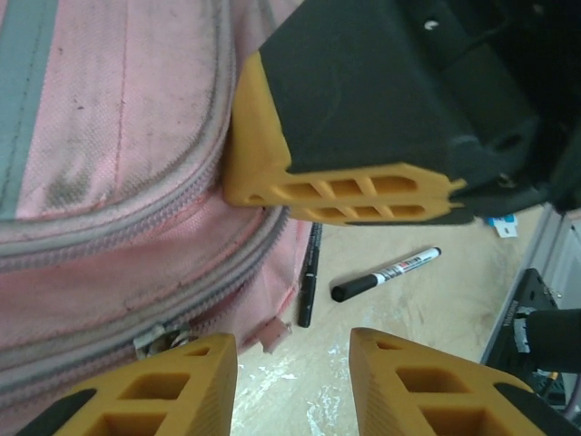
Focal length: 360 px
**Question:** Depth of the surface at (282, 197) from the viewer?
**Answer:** The camera is 3.7 in from the surface at (282, 197).

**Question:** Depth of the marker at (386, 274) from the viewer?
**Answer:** The camera is 11.4 in from the marker at (386, 274).

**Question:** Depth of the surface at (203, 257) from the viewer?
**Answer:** The camera is 3.9 in from the surface at (203, 257).

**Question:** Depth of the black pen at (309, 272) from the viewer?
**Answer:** The camera is 9.9 in from the black pen at (309, 272).

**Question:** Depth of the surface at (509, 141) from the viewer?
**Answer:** The camera is 2.6 in from the surface at (509, 141).

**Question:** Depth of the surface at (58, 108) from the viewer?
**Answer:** The camera is 3.4 in from the surface at (58, 108).

